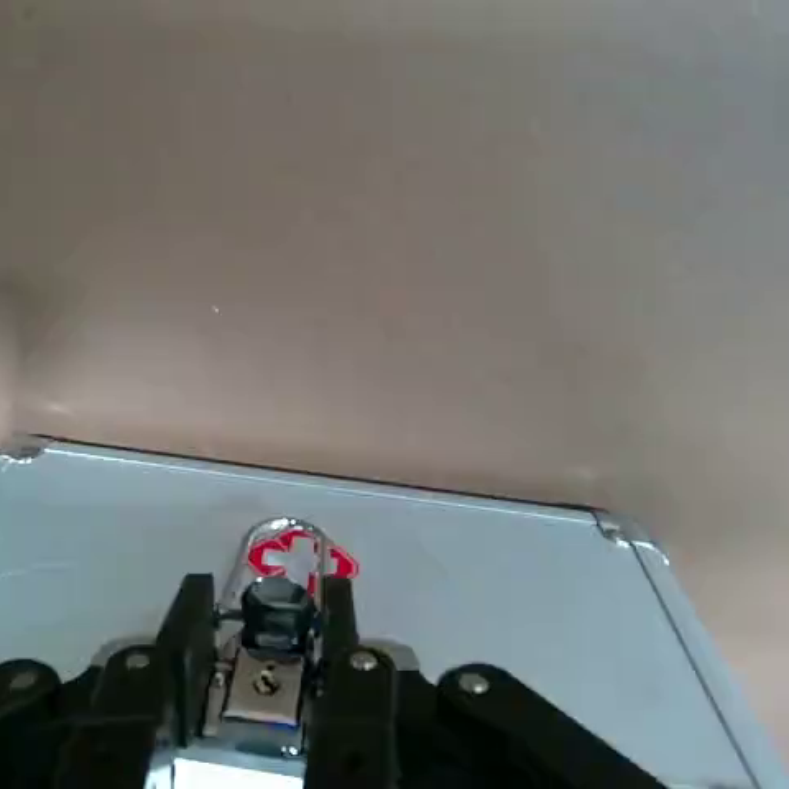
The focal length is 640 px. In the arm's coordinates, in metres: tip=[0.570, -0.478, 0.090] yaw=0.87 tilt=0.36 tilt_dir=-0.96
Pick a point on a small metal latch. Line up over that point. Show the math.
Small metal latch: at (265, 687)
Where the gripper would land: (269, 610)
Offset right in the picture: about 0.002 m
Offset up in the picture: about 0.001 m
Picture right, in the arm's axes = (cos(yaw), sin(yaw)) = (cos(0.87), sin(0.87)) = (0.645, 0.764)
Picture up, in the arm's axes = (-sin(yaw), cos(yaw)) = (-0.764, 0.645)
Move = offset right * picture right + offset up * picture up = 0.002 * (0.645, 0.764) + 0.001 * (-0.764, 0.645) = (0.001, 0.002) m
Target = tip + move = (0.570, -0.478) + (0.001, 0.002) = (0.571, -0.476) m
Distance to move = sqrt(0.001^2 + 0.002^2) = 0.002 m
Lined up before the move (within 0.02 m)? 0.002 < 0.02, so yes
